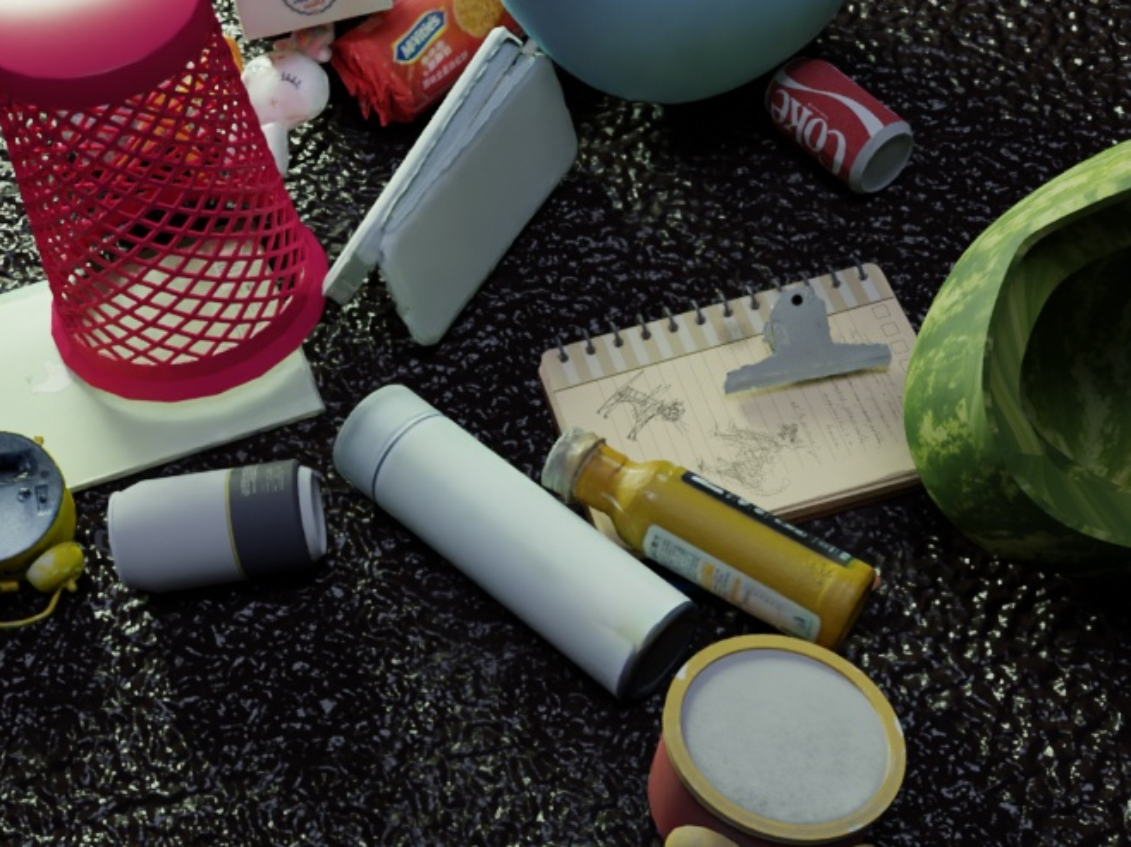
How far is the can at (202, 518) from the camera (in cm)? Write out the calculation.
Edge pixels: (108, 542), (324, 512)
Real size across the view ≈ 12.5 cm
Size in the image = sqrt((324 - 108)^2 + (542 - 512)^2) = 218 px
Focal length ≈ 1580 px
Distance from the camera = focal length * real size / size in the image = 1580 * 12.5 / 218 = 90.6 cm
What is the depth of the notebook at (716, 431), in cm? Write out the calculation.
Edge pixels: (557, 424), (914, 329)
Real size across the view ≈ 22.1 cm
Size in the image = sqrt((914 - 557)^2 + (424 - 329)^2) = 369 px
Distance from the camera = focal length * real size / size in the image = 1580 * 22.1 / 369 = 94.6 cm
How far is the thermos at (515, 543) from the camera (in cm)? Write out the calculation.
Edge pixels: (354, 407), (676, 665)
Real size across the view ≈ 23.1 cm
Size in the image = sqrt((676 - 354)^2 + (665 - 407)^2) = 413 px
Distance from the camera = focal length * real size / size in the image = 1580 * 23.1 / 413 = 88.4 cm
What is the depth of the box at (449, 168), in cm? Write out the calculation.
Edge pixels: (520, 43), (341, 304)
Real size across the view ≈ 20.3 cm
Size in the image = sqrt((520 - 341)^2 + (304 - 43)^2) = 316 px
Distance from the camera = focal length * real size / size in the image = 1580 * 20.3 / 316 = 101.5 cm
